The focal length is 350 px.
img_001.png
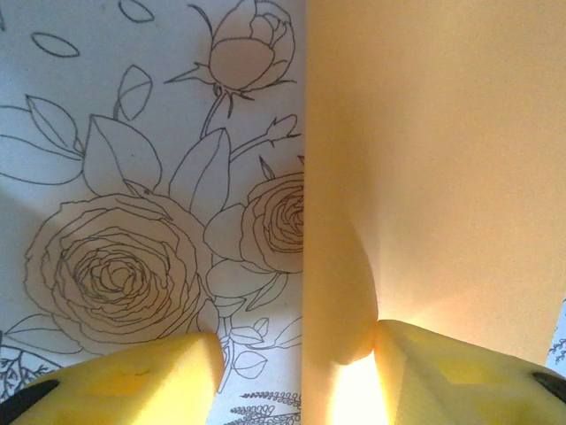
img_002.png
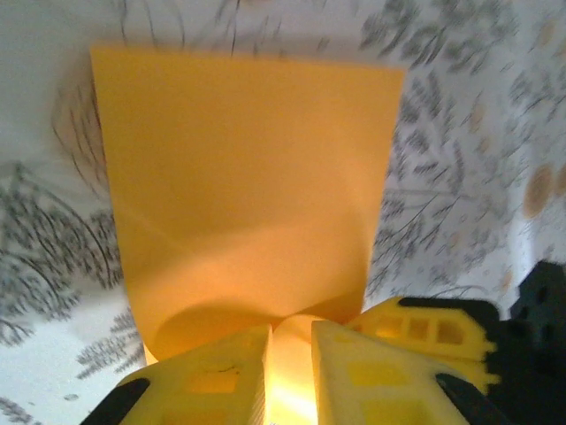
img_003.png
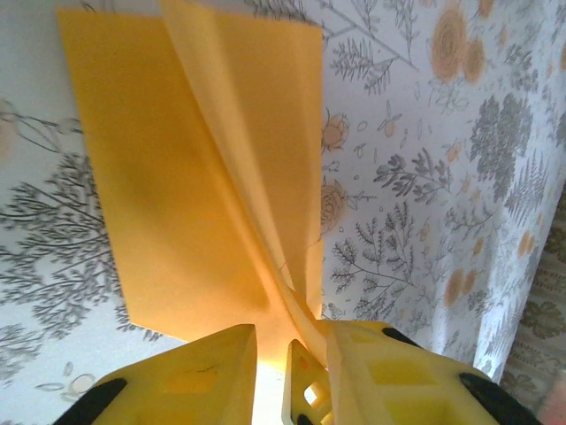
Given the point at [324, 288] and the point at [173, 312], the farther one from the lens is the point at [324, 288].
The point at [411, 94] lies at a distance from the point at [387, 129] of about 30 millimeters.
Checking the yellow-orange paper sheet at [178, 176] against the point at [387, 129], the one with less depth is the yellow-orange paper sheet at [178, 176].
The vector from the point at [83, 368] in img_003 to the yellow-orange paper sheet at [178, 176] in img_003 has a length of 73 millimeters.
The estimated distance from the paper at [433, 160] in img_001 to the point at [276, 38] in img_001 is 48 millimeters.
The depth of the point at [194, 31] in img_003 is 113 millimeters.
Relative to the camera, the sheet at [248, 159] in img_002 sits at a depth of 110 millimeters.
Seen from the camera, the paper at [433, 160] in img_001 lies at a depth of 86 millimeters.
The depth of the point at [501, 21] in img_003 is 263 millimeters.
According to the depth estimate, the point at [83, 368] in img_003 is 117 millimeters from the camera.
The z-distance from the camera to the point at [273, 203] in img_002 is 120 millimeters.
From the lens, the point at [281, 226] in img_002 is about 124 millimeters away.
